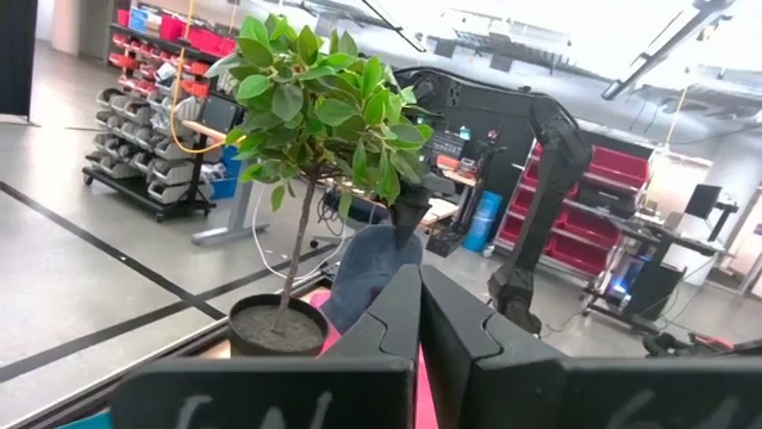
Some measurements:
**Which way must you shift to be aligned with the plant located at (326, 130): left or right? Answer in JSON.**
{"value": "left"}

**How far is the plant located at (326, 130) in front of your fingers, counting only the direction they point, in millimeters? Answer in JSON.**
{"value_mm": 259}

